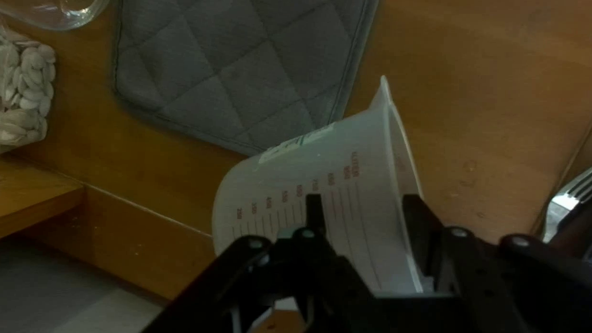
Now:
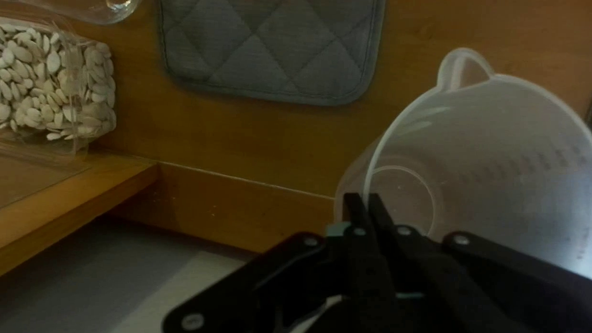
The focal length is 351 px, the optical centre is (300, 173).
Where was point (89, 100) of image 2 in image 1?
[16, 105]
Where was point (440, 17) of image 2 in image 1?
[407, 102]
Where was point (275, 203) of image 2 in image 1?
[207, 254]
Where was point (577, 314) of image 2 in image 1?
on the gripper
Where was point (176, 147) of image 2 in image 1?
[110, 173]
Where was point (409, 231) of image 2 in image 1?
on the gripper
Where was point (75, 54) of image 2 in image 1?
[6, 52]
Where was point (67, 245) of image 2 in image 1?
out of view
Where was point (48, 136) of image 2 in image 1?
out of view
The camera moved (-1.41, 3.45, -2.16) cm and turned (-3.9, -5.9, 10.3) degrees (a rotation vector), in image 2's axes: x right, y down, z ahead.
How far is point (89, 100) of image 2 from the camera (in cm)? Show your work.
Match in image 1: (16, 105)
Lens distortion: small
Without the rotation = (16, 105) rotated by (3.9, 5.9, -10.3) degrees = (60, 132)
Shift in y = 132 - 100 = 32 px
Pixels from centre = 132 - 173 = -41 px
Depth = (focal length * move down - pixels from centre * move ahead) / shift = (351 * 3.45 - (-41) * (-2.16)) / 32 = (1210.95 - 88.56) / 32 = 1122.39 / 32 = 35.1 cm
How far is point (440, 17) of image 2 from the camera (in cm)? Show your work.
Match in image 1: (407, 102)
Lens distortion: small
Without the rotation = (407, 102) rotated by (3.9, 5.9, -10.3) degrees = (432, 51)
Shift in y = 51 - 17 = 34 px
Pixels from centre = 51 - 173 = -122 px
Depth = (focal length * move down - pixels from centre * move ahead) / shift = (351 * 3.45 - (-122) * (-2.16)) / 34 = (1210.95 - 263.52) / 34 = 947.43 / 34 = 27.9 cm
